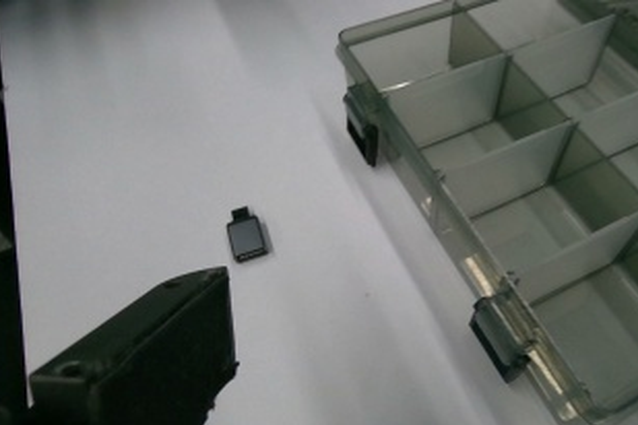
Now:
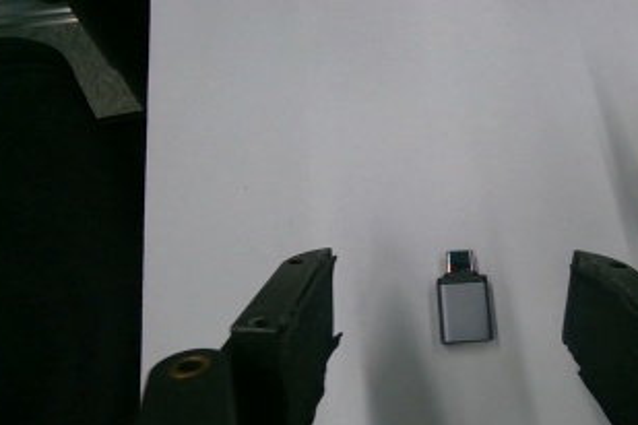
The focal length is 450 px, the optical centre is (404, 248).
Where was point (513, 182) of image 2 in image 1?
[271, 166]
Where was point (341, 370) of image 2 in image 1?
hidden
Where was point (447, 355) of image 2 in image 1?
[241, 269]
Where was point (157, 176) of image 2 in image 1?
[24, 221]
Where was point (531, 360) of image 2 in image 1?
[296, 256]
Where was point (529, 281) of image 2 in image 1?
[289, 215]
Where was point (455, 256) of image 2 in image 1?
[236, 212]
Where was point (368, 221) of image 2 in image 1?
[180, 210]
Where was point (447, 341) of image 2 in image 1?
[237, 257]
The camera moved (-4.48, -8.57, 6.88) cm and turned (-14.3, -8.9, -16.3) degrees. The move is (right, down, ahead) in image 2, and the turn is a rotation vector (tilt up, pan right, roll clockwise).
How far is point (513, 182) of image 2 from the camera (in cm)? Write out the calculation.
Same point in image 1: (271, 166)
Lens distortion: small
With the camera's turn undone = (271, 166) rotated by (14.3, 8.9, 16.3) degrees = (381, 20)
Shift in y = 20 − 182 = -162 px
Pixels from centre = 20 − 248 = -228 px
Depth = (focal length × move down − pixels from centre × move ahead) / shift = (450 × (-8.57) − (-228) × 6.88) / (-162) = (-3856.5 − (-1568.64)) / (-162) = -2287.86 / (-162) = 14.1 cm
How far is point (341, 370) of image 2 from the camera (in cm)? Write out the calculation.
Same point in image 1: hidden, so can't triangulate
Estimated depth ≈ 12.7 cm
